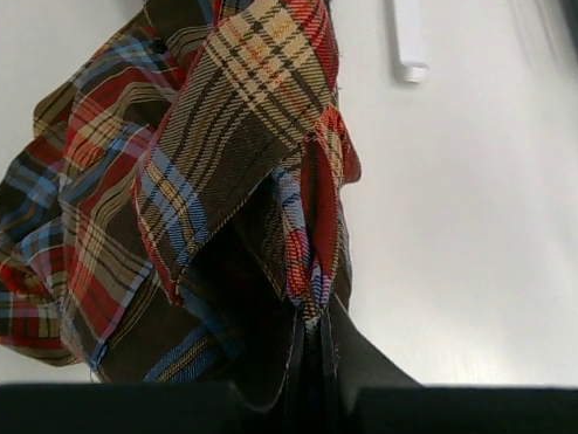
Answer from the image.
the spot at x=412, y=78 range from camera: 18.9 inches
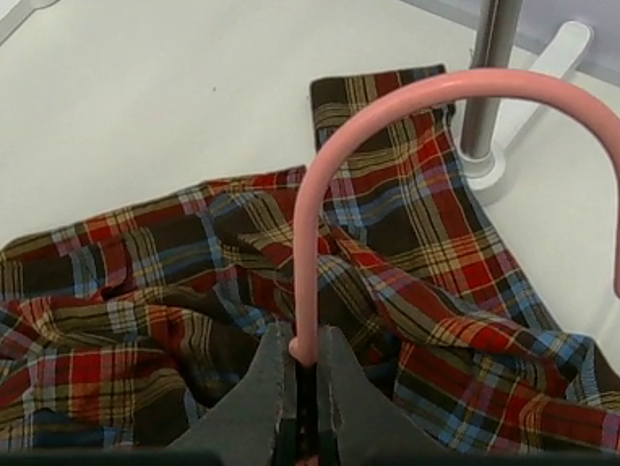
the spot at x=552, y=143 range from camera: 22.0 inches
